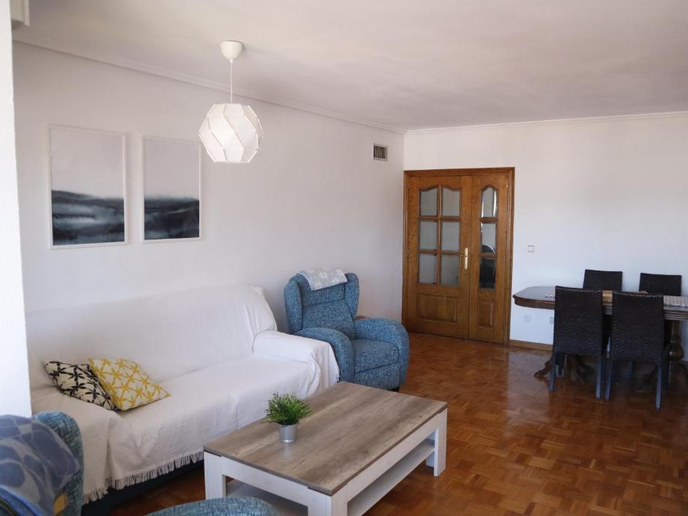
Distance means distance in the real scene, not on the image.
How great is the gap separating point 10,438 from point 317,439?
1387 mm

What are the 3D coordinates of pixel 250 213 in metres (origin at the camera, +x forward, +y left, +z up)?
(4.46, 0.74, 0.35)

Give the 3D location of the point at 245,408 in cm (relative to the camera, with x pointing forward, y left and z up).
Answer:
(318, 56, -85)

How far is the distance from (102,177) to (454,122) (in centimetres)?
362

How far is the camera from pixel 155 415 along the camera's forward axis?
2.84m

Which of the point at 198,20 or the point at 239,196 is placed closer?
the point at 198,20

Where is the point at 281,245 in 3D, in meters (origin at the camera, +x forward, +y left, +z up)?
(4.77, 0.53, 0.10)

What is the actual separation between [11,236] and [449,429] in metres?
2.85

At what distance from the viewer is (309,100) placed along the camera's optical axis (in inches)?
182

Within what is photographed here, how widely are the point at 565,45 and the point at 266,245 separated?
2.66 meters

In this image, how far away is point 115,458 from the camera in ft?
8.53

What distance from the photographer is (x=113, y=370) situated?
2996mm

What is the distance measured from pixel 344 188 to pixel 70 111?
9.10 ft

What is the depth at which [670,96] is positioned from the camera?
14.1 ft

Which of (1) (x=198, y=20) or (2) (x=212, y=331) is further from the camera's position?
(2) (x=212, y=331)

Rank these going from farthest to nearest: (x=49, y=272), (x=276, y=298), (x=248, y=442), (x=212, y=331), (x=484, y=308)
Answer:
(x=484, y=308)
(x=276, y=298)
(x=212, y=331)
(x=49, y=272)
(x=248, y=442)

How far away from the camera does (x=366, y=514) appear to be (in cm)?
272

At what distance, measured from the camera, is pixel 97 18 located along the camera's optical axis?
273 centimetres

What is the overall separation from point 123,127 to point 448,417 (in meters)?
2.89

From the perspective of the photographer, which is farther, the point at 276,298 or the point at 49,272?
the point at 276,298

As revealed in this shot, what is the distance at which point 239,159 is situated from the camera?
124 inches

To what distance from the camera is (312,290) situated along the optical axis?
4.44m

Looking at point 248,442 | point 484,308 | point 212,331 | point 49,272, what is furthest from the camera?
point 484,308
